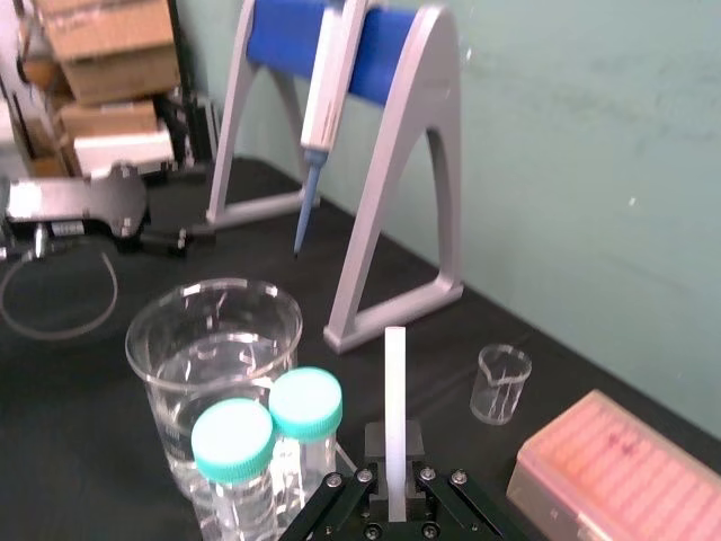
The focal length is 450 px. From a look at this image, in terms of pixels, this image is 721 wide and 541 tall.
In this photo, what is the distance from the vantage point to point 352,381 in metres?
0.379

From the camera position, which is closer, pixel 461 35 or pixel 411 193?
pixel 461 35

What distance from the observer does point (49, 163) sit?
1.895 metres

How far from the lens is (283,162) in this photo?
1366 millimetres

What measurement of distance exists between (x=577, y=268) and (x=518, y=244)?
0.107 metres

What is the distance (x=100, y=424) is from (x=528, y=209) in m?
0.643

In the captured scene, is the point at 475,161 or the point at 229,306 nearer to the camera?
the point at 229,306

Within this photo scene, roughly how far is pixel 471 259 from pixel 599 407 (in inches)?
22.46

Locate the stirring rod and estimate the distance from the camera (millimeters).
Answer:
[394, 406], 151 millimeters

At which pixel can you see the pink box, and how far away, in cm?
(614,468), 26.5 cm

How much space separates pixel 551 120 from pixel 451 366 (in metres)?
0.436

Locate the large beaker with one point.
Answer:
(214, 349)

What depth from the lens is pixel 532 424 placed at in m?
0.351

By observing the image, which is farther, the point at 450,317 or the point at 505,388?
the point at 450,317

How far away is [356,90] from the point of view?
1.206 feet

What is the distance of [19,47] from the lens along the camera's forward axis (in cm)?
159.9

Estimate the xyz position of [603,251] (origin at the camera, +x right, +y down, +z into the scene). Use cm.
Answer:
(34.7, -3.8, 64.3)

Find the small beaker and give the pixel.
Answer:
(500,382)

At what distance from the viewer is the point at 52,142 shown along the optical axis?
208.0cm

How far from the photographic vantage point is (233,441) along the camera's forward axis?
183mm

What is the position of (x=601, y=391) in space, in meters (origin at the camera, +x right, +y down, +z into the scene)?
(0.205, 0.099, 0.383)
